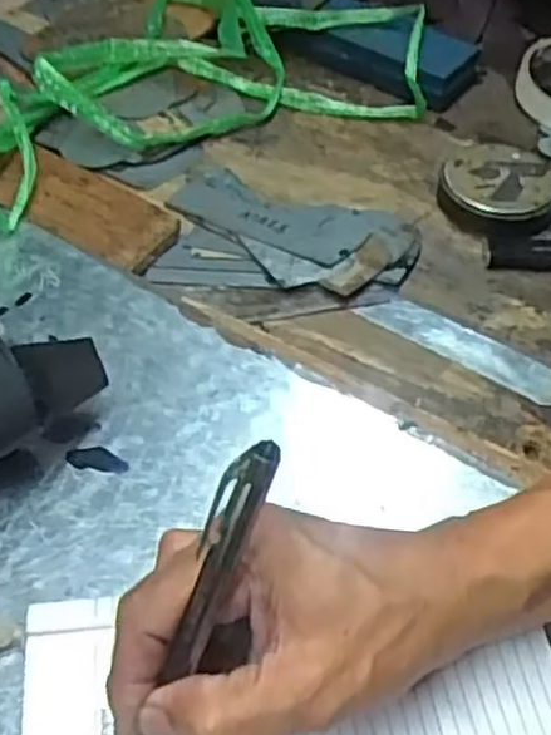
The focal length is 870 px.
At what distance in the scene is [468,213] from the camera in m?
0.546

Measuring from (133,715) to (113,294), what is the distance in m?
0.240

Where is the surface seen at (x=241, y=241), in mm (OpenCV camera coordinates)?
(-21, -78, 539)

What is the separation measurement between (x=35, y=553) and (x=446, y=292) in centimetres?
27.6

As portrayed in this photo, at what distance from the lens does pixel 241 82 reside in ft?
2.124

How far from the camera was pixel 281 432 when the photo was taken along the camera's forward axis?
42.0 centimetres

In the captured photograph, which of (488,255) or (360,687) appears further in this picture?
(488,255)

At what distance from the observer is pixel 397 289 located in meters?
0.518

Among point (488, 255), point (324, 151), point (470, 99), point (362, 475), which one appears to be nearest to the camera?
point (362, 475)

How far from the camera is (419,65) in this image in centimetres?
66.6

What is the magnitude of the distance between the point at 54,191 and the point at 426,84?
0.303 m

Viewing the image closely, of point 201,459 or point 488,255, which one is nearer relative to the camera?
point 201,459

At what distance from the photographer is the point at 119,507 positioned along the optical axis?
1.292 feet

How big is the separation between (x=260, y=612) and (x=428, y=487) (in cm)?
13.7

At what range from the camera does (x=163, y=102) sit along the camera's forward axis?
625 millimetres

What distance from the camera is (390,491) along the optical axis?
0.403m

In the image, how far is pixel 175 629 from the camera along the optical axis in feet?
0.950

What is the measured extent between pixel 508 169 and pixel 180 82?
0.250m

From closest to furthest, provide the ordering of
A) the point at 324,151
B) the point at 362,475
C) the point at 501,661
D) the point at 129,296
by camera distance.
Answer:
the point at 501,661 → the point at 362,475 → the point at 129,296 → the point at 324,151

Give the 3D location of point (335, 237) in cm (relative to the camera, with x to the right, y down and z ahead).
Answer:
(3.7, -8.1, 53.7)

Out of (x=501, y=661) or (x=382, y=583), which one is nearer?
(x=382, y=583)

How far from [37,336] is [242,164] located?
21.2 cm

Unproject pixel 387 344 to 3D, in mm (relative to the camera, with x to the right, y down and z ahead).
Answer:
(63, -13, 493)
